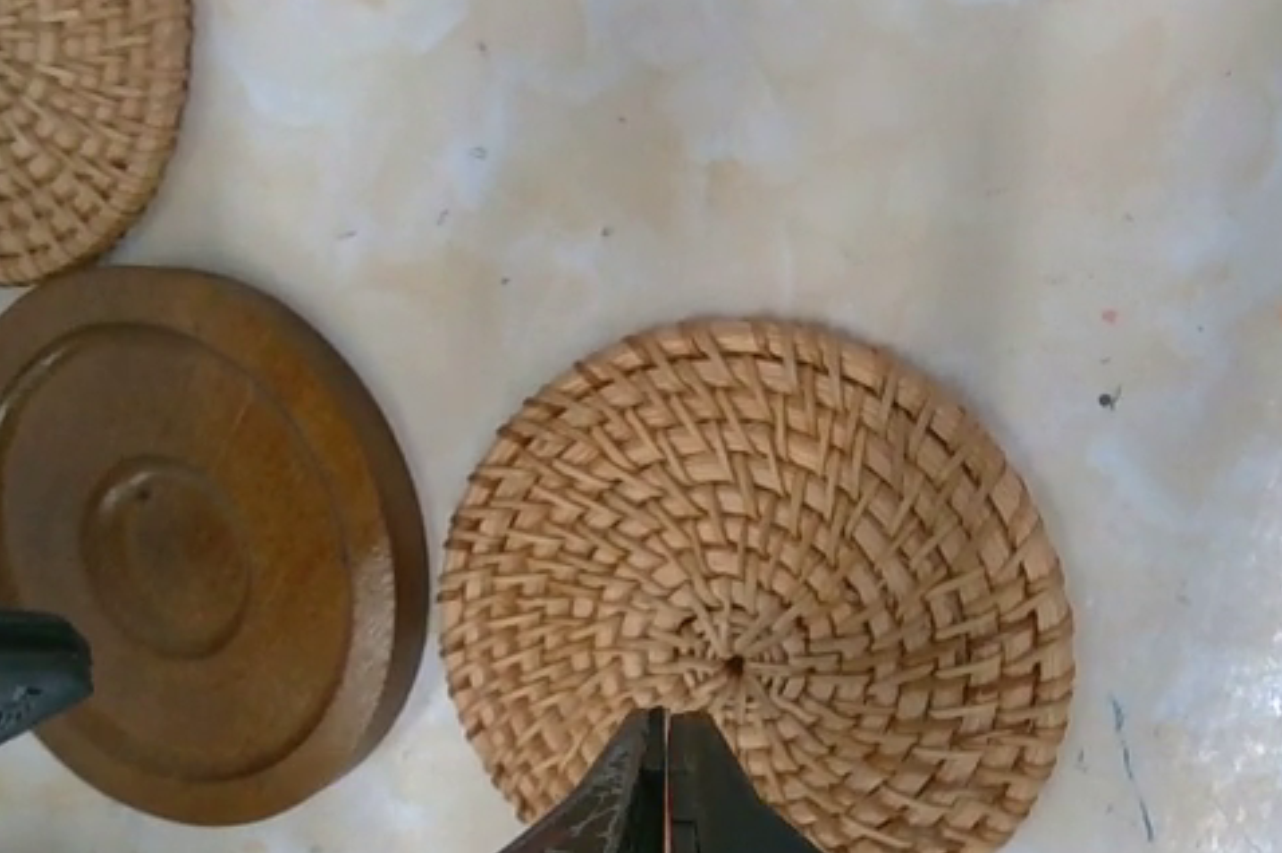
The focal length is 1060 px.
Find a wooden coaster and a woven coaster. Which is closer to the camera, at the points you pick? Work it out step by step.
Wooden coaster: pixel (172, 473), depth: about 19.9 cm
Woven coaster: pixel (744, 521), depth: about 16.7 cm
Comparison: 16.7 < 19.9
Closer: woven coaster
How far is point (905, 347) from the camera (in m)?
0.158
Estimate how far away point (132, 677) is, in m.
0.212
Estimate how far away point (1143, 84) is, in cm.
14.0
